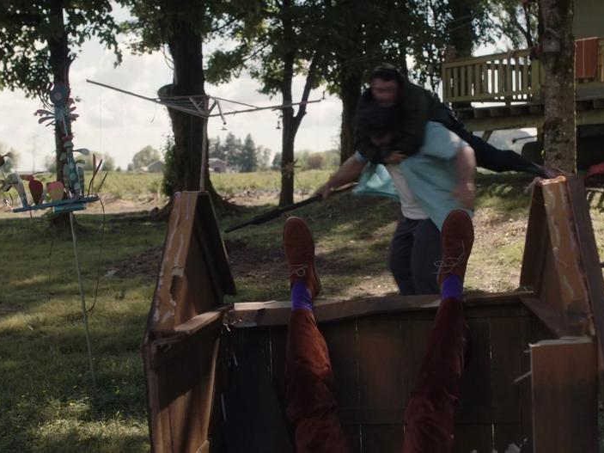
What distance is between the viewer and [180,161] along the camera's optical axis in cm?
1917

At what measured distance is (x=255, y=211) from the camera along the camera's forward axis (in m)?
22.1

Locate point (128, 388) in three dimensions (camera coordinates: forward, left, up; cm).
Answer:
(539, 106, -99)

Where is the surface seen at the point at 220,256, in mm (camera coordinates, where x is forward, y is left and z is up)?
(3691, 341, -126)

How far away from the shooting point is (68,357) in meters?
6.46

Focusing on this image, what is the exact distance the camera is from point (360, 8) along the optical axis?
2031 cm

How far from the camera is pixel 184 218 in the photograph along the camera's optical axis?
3.29 metres

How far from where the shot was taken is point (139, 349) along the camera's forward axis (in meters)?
6.72

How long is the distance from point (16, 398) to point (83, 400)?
41cm

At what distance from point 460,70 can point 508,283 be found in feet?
30.5

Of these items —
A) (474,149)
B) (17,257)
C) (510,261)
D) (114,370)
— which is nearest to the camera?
(474,149)

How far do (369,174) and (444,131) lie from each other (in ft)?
1.82

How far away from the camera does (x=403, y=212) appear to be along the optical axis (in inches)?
168

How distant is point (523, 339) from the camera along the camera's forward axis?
346cm

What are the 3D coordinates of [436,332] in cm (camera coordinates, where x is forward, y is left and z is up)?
(326, -50, -39)

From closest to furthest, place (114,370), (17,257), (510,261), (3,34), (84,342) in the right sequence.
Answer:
(114,370)
(84,342)
(510,261)
(17,257)
(3,34)

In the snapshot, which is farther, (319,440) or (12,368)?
(12,368)

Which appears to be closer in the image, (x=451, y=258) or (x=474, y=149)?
(x=451, y=258)

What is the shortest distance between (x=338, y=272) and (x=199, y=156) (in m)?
8.93

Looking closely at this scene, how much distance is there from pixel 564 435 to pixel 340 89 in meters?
21.3

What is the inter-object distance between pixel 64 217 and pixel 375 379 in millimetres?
15877

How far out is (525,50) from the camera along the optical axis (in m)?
16.6

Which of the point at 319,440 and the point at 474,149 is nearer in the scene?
the point at 319,440
